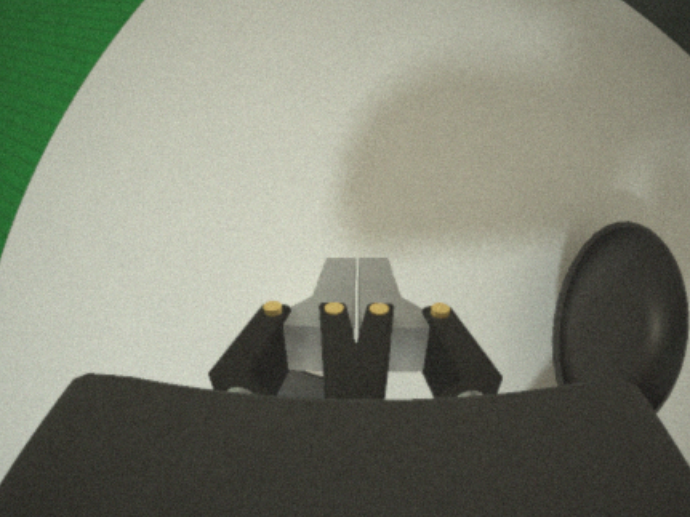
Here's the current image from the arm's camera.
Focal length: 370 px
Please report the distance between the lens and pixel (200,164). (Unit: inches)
6.2
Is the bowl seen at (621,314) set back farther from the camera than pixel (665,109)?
No.
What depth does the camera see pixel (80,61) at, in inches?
36.4
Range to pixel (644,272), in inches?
6.3
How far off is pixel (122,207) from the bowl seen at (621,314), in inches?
10.3
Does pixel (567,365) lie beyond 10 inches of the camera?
No.
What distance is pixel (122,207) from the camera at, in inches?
5.9
